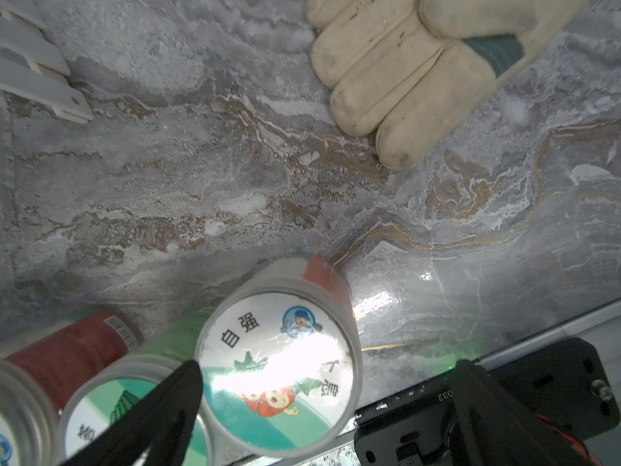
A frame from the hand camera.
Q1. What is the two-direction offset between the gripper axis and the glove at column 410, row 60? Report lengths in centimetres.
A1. 5.7 centimetres to the right, 10.5 centimetres up

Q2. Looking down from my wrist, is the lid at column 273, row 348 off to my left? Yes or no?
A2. yes

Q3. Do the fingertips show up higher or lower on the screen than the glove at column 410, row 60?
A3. lower

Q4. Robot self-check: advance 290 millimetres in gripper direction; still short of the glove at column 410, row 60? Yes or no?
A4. no

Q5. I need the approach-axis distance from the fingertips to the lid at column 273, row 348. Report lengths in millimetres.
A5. about 19 millimetres

